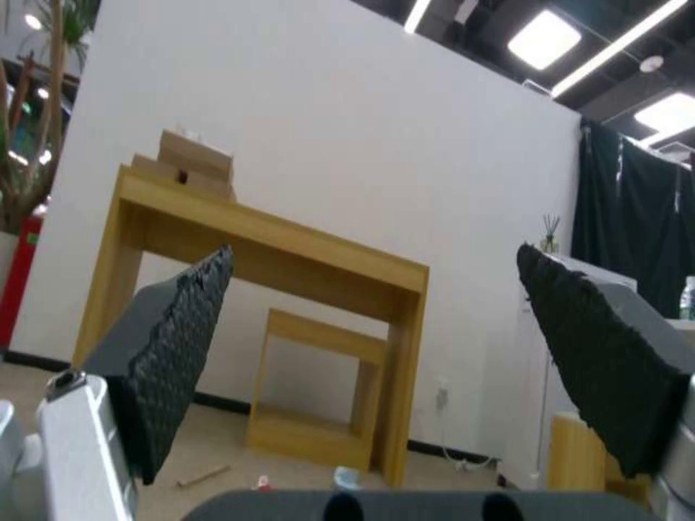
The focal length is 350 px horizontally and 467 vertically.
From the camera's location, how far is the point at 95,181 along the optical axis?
1.88 m

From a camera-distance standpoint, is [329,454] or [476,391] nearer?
[329,454]

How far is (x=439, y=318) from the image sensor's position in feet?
7.53

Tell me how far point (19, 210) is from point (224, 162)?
149.6cm

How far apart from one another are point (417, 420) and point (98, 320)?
1737 millimetres

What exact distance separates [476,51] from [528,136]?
110.79 inches

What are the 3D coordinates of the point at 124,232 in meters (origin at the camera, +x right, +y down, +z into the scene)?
(-0.921, -0.079, 1.429)

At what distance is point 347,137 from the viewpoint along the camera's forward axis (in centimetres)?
223.3

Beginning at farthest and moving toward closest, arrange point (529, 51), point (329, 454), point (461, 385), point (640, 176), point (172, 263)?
1. point (529, 51)
2. point (640, 176)
3. point (461, 385)
4. point (172, 263)
5. point (329, 454)

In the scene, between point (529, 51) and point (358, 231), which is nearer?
point (358, 231)

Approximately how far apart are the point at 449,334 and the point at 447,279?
0.892ft

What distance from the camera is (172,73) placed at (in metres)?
2.01

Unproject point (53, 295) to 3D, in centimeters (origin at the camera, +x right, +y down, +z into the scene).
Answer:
(-151.5, 14.5, 178.6)

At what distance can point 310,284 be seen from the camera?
71.09 inches

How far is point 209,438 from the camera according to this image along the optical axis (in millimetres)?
1501

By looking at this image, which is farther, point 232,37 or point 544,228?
point 544,228

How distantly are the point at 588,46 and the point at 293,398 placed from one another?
4944 millimetres

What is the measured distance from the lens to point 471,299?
7.738 feet

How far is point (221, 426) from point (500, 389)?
5.824 feet

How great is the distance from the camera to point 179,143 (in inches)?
57.33

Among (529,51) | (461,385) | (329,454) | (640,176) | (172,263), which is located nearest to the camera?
(329,454)

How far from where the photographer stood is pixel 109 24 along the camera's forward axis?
6.363ft

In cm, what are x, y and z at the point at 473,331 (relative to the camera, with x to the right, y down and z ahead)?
(84.1, 36.6, 234.4)
